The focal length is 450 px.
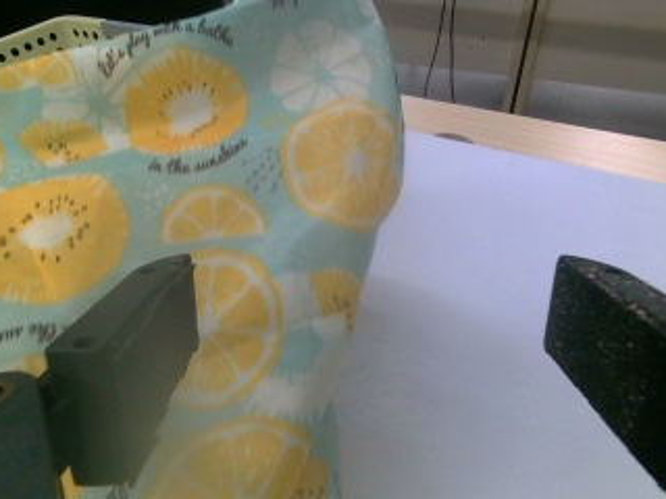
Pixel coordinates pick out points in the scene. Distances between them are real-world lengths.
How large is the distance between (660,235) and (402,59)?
4.548 ft

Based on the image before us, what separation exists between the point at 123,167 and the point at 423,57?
1524mm

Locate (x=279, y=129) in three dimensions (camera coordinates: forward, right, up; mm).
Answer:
(157, -18, 42)

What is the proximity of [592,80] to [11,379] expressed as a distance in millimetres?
1603

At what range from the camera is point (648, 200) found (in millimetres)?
321

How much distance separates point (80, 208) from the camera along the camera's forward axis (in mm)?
133

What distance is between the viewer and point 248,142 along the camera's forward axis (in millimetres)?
156

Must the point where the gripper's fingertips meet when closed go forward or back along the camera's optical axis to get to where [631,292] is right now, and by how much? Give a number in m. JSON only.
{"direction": "back", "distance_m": 0.033}

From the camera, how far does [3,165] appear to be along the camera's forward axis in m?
0.143

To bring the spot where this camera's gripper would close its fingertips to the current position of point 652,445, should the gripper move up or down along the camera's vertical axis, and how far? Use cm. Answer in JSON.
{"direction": "down", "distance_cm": 2.3}

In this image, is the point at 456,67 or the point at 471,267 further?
the point at 456,67

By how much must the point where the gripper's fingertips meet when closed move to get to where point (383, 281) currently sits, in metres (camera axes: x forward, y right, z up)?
(0.167, 0.023, -0.011)

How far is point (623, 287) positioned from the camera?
0.267 feet

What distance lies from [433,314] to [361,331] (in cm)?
4.4

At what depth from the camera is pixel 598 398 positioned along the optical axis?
84 millimetres

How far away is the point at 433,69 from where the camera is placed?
5.206ft

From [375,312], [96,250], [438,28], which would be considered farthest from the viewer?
[438,28]

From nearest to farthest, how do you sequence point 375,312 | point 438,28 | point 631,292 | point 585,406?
point 631,292 < point 585,406 < point 375,312 < point 438,28

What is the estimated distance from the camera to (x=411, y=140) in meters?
0.402

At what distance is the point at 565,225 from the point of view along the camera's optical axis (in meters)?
0.305

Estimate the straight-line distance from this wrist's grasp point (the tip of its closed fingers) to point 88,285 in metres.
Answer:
0.075

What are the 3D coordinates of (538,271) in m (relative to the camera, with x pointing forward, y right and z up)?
(0.274, 0.124, -0.013)

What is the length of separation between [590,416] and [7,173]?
254 mm

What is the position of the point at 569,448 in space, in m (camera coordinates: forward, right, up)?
(0.199, 0.105, -0.088)

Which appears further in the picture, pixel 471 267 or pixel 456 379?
pixel 471 267

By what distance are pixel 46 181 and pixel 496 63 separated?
1.521 metres

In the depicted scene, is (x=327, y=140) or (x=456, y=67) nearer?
(x=327, y=140)
